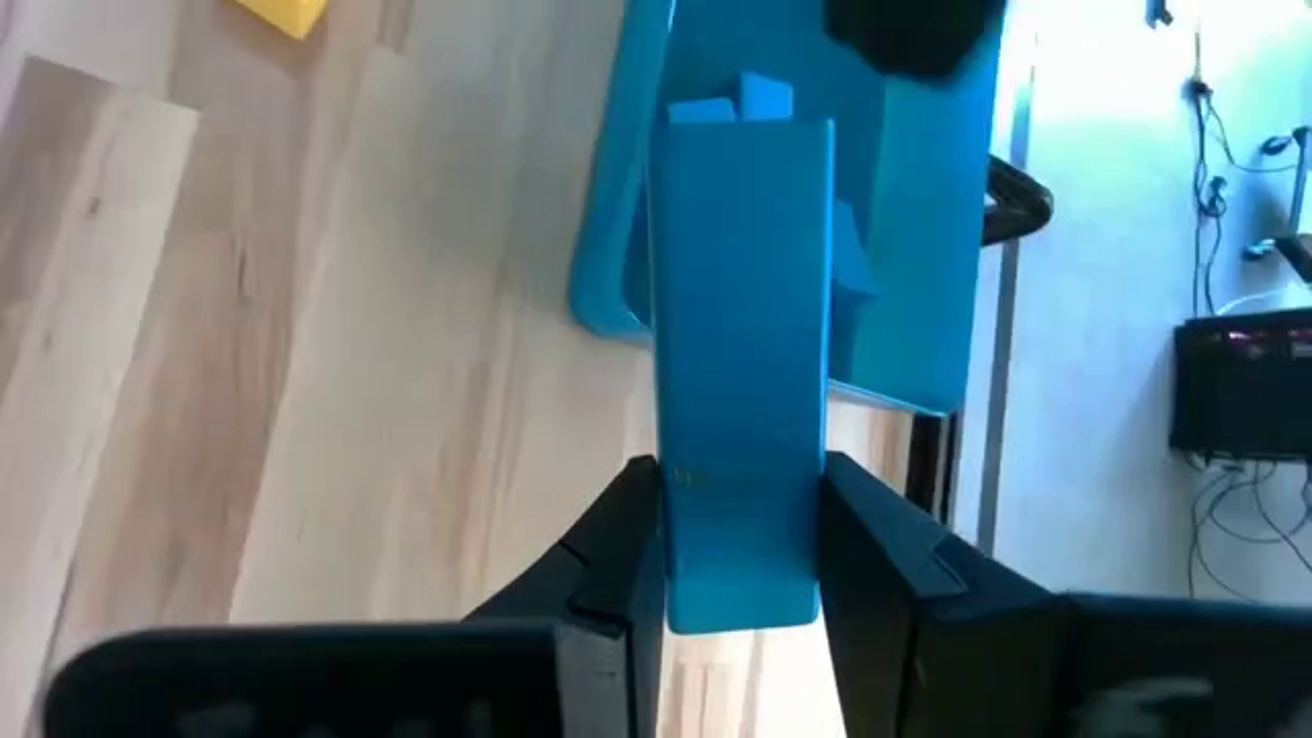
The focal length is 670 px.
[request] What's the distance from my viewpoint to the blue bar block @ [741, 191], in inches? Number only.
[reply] 3.4
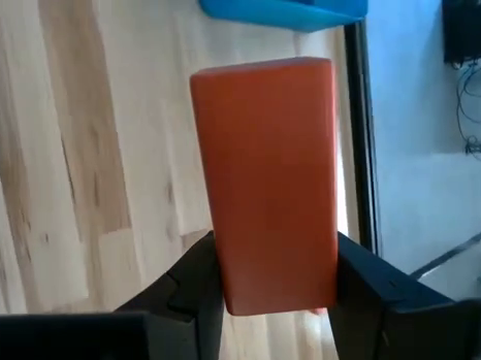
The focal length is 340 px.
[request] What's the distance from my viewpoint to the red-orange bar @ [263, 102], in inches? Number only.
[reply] 2.8
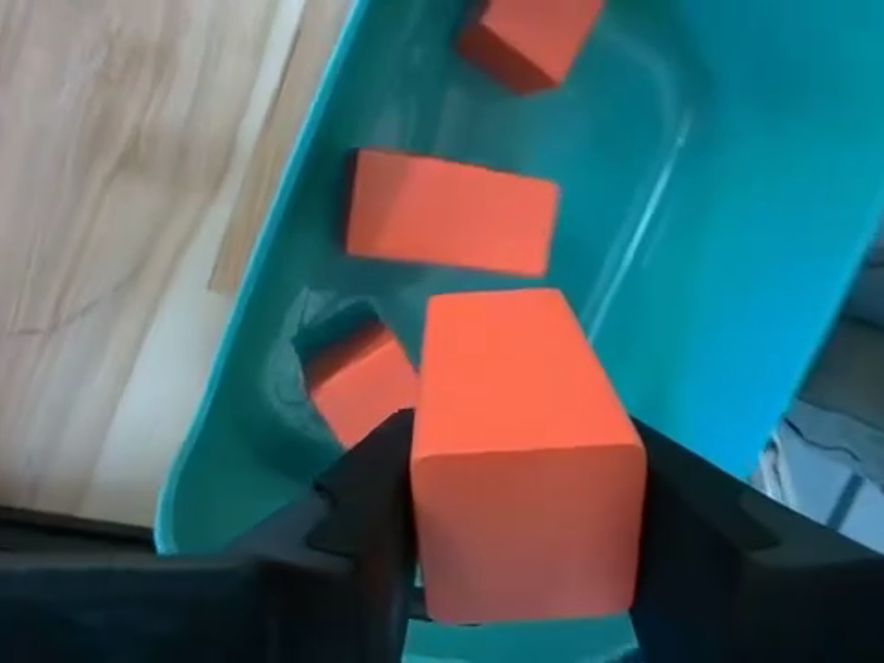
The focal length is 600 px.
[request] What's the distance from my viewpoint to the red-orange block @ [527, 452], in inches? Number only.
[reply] 3.0
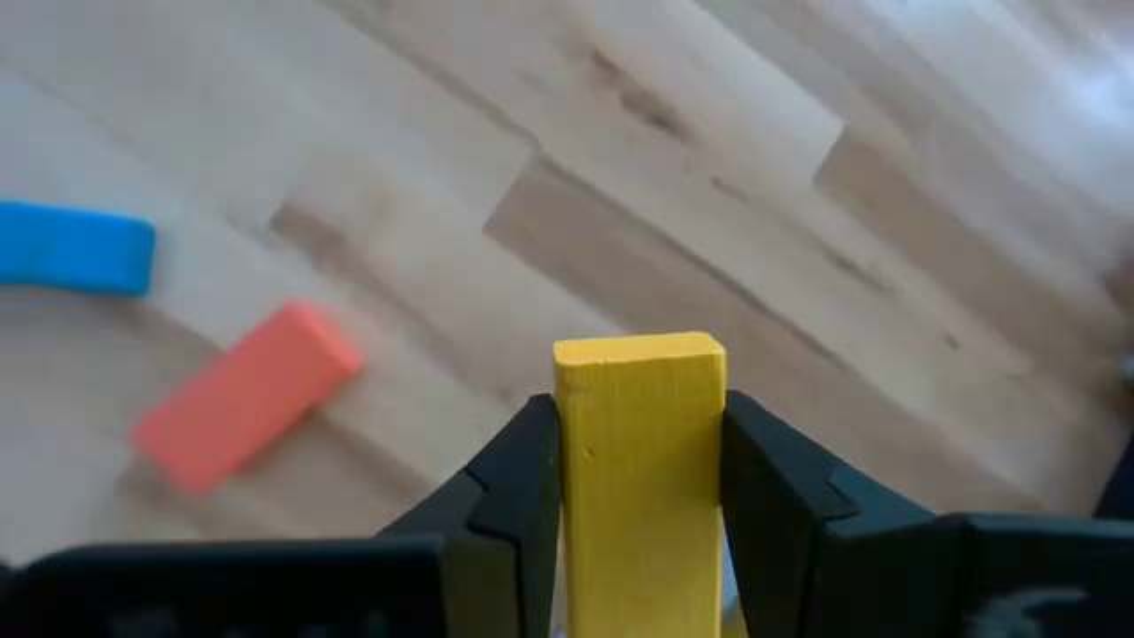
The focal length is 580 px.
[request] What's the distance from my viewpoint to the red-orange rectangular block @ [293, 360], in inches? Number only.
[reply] 7.1
